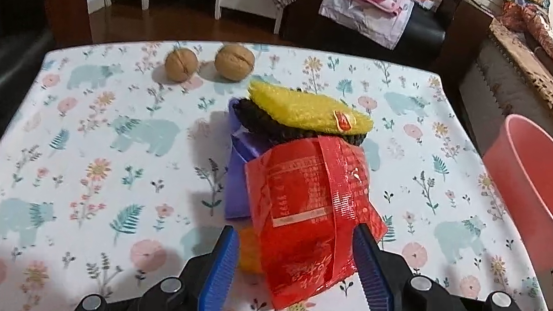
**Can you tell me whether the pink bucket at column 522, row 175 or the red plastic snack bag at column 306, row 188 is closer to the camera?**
red plastic snack bag

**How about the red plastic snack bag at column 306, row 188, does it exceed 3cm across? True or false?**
true

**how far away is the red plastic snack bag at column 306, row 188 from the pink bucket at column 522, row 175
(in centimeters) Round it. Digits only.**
24

